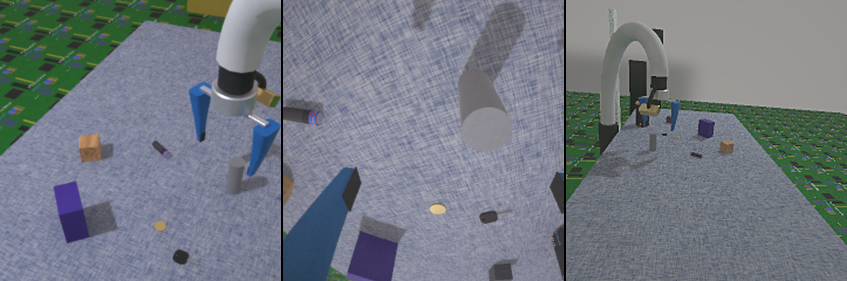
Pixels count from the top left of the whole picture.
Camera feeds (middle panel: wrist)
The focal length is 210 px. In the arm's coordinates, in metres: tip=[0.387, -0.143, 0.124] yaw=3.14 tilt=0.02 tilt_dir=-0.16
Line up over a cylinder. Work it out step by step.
Cylinder: at (481, 112)
Spot straight below the gripper: (456, 106)
Offset right in the image ≈ 0.009 m
Offset up in the image ≈ 0.031 m, ignoring height (the point only appears below the landing spot because of the viewpoint)
Image right, in the arm's axes = (cos(yaw), sin(yaw)) = (cos(3.14), sin(3.14)) = (-1.000, 0.002)
Image up, in the arm's axes = (-sin(yaw), cos(yaw)) = (-0.002, -1.000)
Move = offset right × image right + offset up × image up = 0.009 × (-1.000, 0.002) + 0.031 × (-0.002, -1.000) = (-0.009, -0.031) m
Goal = tip + move = (0.387, -0.143) + (-0.009, -0.031) = (0.378, -0.174) m
Distance to move = √((-0.009)² + (-0.031)²) = 0.032 m
Lined up before the move (within 0.02 m)? 0.032 ≥ 0.02, so no
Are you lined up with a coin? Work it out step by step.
Coin: at (437, 208)
Spot straight below the gripper: (456, 106)
Offset right in the image ≈ -0.015 m
Offset up in the image ≈ -0.140 m
Image right, in the arm's axes = (cos(yaw), sin(yaw)) = (cos(3.14), sin(3.14)) = (-1.000, 0.002)
Image up, in the arm's axes = (-sin(yaw), cos(yaw)) = (-0.002, -1.000)
Move = offset right × image right + offset up × image up = -0.015 × (-1.000, 0.002) + (-0.140) × (-0.002, -1.000) = (0.015, 0.140) m
Goal = tip + move = (0.387, -0.143) + (0.015, 0.140) = (0.402, -0.003) m
Distance to move = √(0.015² + 0.140²) = 0.141 m
Lined up (within 0.02 m)? 0.141 ≥ 0.02, so no
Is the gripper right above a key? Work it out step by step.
Key: at (491, 216)
Spot straight below the gripper: (456, 106)
Offset right in the image ≈ 0.056 m
Offset up in the image ≈ -0.153 m
Image right, in the arm's axes = (cos(yaw), sin(yaw)) = (cos(3.14), sin(3.14)) = (-1.000, 0.002)
Image up, in the arm's axes = (-sin(yaw), cos(yaw)) = (-0.002, -1.000)
Move = offset right × image right + offset up × image up = 0.056 × (-1.000, 0.002) + (-0.153) × (-0.002, -1.000) = (-0.056, 0.153) m
Goal = tip + move = (0.387, -0.143) + (-0.056, 0.153) = (0.331, 0.010) m
Distance to move = √((-0.056)² + 0.153²) = 0.163 m
Lined up (within 0.02 m)? 0.163 ≥ 0.02, so no
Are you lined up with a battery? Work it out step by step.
Battery: at (301, 116)
Spot straight below the gripper: (456, 106)
Offset right in the image ≈ -0.151 m
Offset up in the image ≈ -0.007 m
Image right, in the arm's axes = (cos(yaw), sin(yaw)) = (cos(3.14), sin(3.14)) = (-1.000, 0.002)
Image up, in the arm's axes = (-sin(yaw), cos(yaw)) = (-0.002, -1.000)
Move = offset right × image right + offset up × image up = -0.151 × (-1.000, 0.002) + (-0.007) × (-0.002, -1.000) = (0.151, 0.007) m
Goal = tip + move = (0.387, -0.143) + (0.151, 0.007) = (0.538, -0.136) m
Distance to move = √(0.151² + 0.007²) = 0.151 m
Lined up (within 0.02 m)? 0.151 ≥ 0.02, so no
